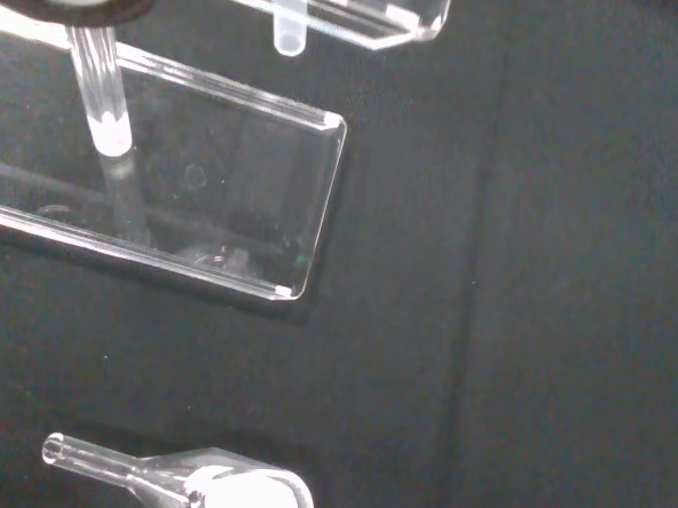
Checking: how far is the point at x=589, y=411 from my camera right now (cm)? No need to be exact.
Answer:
33
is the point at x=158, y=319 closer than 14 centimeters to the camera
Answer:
nope
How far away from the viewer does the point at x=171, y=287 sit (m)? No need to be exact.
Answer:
0.31
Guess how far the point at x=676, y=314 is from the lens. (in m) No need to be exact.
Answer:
0.36
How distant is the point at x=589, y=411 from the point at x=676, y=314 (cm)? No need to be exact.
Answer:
7
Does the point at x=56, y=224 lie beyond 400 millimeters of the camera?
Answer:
nope
